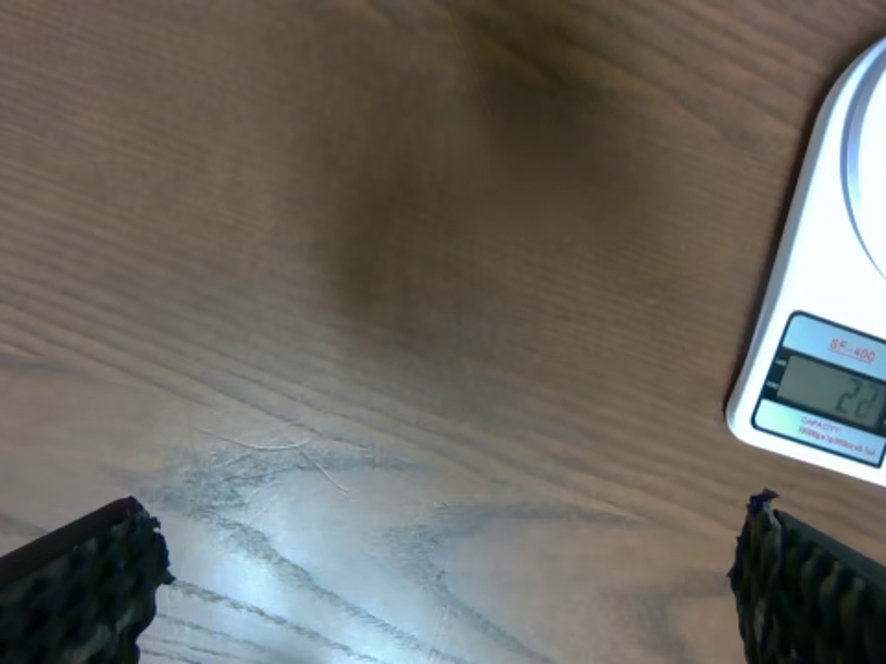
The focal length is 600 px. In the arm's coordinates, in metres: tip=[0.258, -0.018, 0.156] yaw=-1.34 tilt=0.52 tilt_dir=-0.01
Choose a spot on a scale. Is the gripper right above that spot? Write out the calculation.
Scale: pixel (885, 393)
Spot straight below the gripper: (399, 428)
Offset right in the picture ≈ 0.214 m
Offset up in the picture ≈ 0.016 m
Picture right, in the arm's axes = (cos(yaw), sin(yaw)) = (cos(-1.34), sin(-1.34)) = (0.229, -0.973)
Picture up, in the arm's axes = (-sin(yaw), cos(yaw)) = (0.973, 0.229)
Move = offset right × picture right + offset up × picture up = 0.214 × (0.229, -0.973) + 0.016 × (0.973, 0.229) = (0.065, -0.205) m
Target = tip + move = (0.258, -0.018) + (0.065, -0.205) = (0.323, -0.223) m
Length of the move = √(0.065² + (-0.205)²) = 0.215 m
Lined up (within 0.02 m)? 0.215 ≥ 0.02, so no
